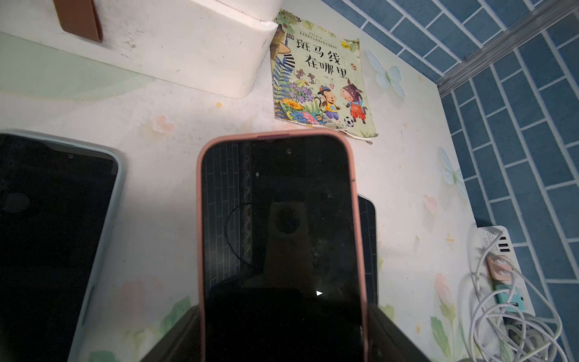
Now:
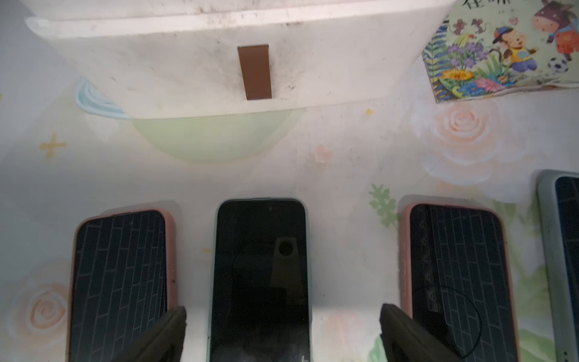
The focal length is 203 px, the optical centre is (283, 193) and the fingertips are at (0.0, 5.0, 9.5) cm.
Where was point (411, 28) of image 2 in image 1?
[238, 37]
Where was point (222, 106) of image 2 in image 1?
[32, 28]
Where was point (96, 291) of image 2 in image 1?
out of view
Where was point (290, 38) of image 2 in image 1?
out of view
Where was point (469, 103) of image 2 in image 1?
[297, 126]
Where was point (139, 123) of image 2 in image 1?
out of view
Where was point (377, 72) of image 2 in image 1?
[220, 67]
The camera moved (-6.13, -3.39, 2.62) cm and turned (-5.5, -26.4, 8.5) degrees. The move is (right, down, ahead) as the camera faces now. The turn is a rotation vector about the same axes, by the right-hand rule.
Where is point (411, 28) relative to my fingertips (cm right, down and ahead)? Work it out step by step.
Same point in image 1: (238, 37)
Lens distortion: small
With the camera's turn undone = (238, 37) rotated by (5.5, 26.4, -8.5) degrees = (307, 9)
Parallax in x = 307 − 411 = -104 px
Pixels from centre = 307 − 283 = 24 px
Depth = (focal length × move right − pixels from centre × move ahead) ÷ parallax = (203 × (-6.13) − 24 × 2.62) ÷ (-104) = (-1244.39 − 62.88) ÷ (-104) = -1307.27 ÷ (-104) = 12.6 cm
Right of the camera ≈ 8.0 cm
Down from the camera ≈ -9.6 cm
From the fingertips = (right, down, depth) − fingertips = (8.0, -9.6, 12.6) − (0.0, 5.0, 9.5) = (8.0, -14.6, 3.1) cm
Would closing now pinch that exact spot? no
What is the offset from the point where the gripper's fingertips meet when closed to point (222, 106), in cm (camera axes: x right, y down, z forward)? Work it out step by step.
Same point in image 1: (32, 28)
Lens distortion: small
With the camera's turn undone = (32, 28) rotated by (5.5, 26.4, -8.5) degrees = (168, 80)
Parallax in x = 168 − 222 = -54 px
Pixels from centre = 168 − 283 = -115 px
Depth = (focal length × move right − pixels from centre × move ahead) ÷ parallax = (203 × (-6.13) − (-115) × 2.62) ÷ (-54) = (-1244.39 − (-301.3)) ÷ (-54) = -943.09 ÷ (-54) = 17.5 cm
Right of the camera ≈ -5.2 cm
Down from the camera ≈ -7.0 cm
From the fingertips = (right, down, depth) − fingertips = (-5.2, -7.0, 17.5) − (0.0, 5.0, 9.5) = (-5.2, -12.0, 8.0) cm
Would closing now pinch that exact spot? no
